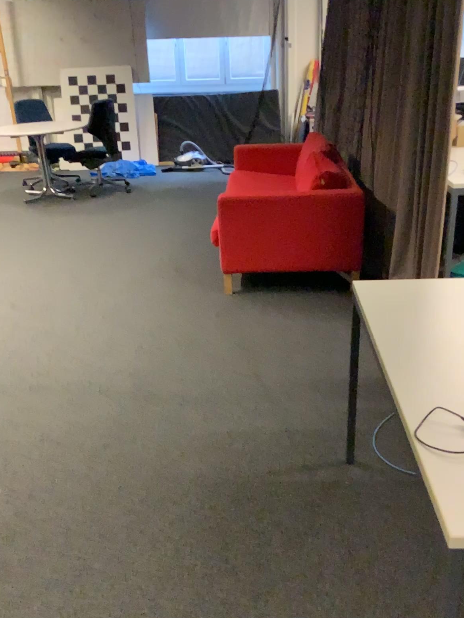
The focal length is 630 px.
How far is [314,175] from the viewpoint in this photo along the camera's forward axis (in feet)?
13.9

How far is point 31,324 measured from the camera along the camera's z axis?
367 cm

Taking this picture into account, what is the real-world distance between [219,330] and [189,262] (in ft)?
4.19

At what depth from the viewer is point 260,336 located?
3.40 m

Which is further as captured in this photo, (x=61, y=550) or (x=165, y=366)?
(x=165, y=366)

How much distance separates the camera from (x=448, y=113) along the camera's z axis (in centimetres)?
293

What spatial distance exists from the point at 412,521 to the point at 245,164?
329cm

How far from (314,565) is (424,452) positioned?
86cm

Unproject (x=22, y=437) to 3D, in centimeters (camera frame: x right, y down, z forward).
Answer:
(-86, 53, 261)

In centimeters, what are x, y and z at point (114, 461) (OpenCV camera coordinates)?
(-45, 59, 244)

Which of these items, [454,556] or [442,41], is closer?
[454,556]

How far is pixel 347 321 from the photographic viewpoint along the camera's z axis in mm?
3502

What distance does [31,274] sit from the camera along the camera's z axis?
449cm

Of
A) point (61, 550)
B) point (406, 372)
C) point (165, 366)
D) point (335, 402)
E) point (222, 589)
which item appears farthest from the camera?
point (165, 366)

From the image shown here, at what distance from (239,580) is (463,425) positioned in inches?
36.3

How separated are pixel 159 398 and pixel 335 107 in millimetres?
2369

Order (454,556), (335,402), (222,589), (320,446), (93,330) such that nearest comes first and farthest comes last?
(454,556)
(222,589)
(320,446)
(335,402)
(93,330)

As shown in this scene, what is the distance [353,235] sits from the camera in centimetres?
387

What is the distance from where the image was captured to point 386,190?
3804 millimetres

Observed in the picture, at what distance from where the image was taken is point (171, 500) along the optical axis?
2.21 m

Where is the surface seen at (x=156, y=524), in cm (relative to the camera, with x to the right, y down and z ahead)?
(-25, 72, 210)

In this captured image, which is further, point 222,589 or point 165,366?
point 165,366

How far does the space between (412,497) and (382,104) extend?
2.45 m
